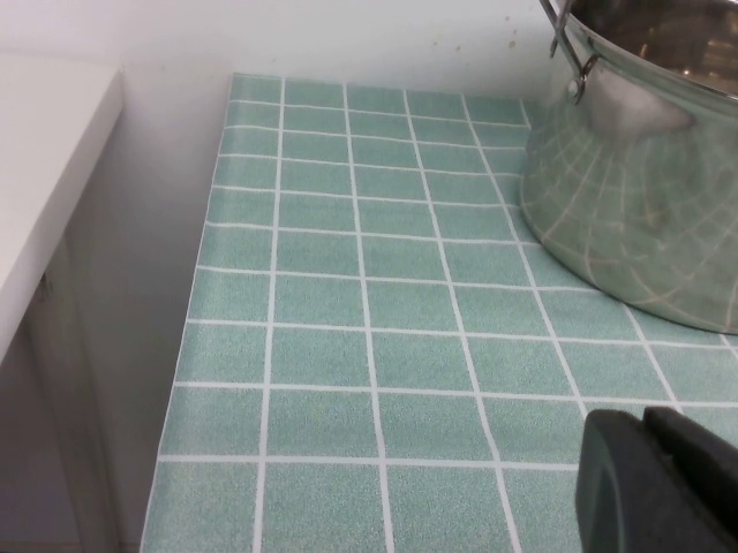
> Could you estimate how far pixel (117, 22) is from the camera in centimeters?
52.0 cm
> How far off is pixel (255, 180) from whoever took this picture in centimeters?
45.1 cm
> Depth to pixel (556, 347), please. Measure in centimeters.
35.9 cm
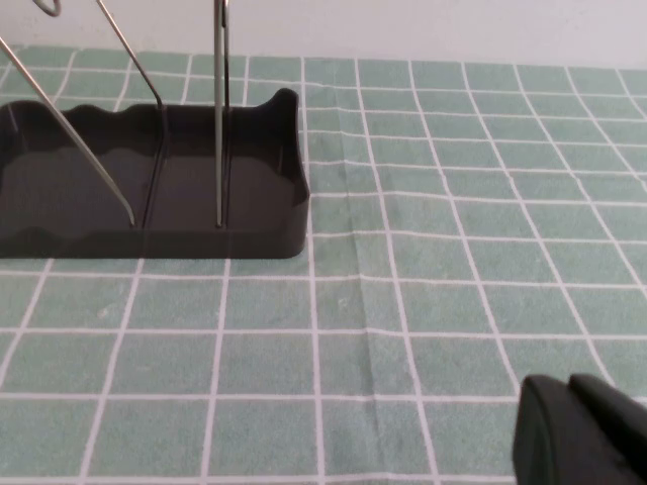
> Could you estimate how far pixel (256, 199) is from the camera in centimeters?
40.5 cm
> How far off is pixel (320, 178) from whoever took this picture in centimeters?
42.4 cm
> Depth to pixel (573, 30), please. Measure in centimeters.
56.3 cm
